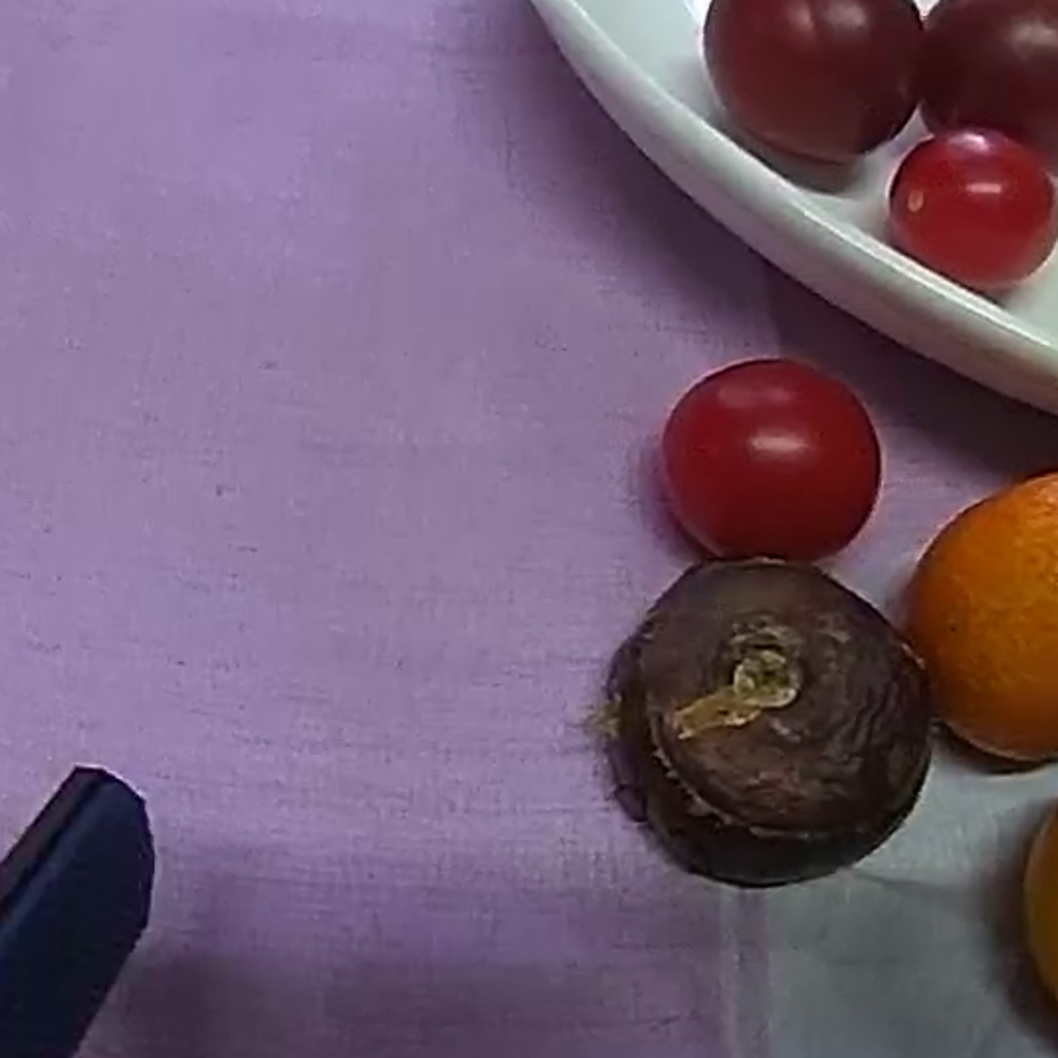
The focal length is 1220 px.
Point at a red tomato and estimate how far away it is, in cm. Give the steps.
Location: (771, 446)
Edges: (660, 459), (880, 459)
Span in pixels = 880 − 660 = 220 px
Physical span ≈ 3.1 cm
Depth = focal length × physical span ÷ span in pixels = 1220 × 3.1 ÷ 220 = 17.2 cm
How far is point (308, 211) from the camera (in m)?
0.20
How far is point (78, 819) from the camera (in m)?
0.10
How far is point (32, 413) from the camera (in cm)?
16.8
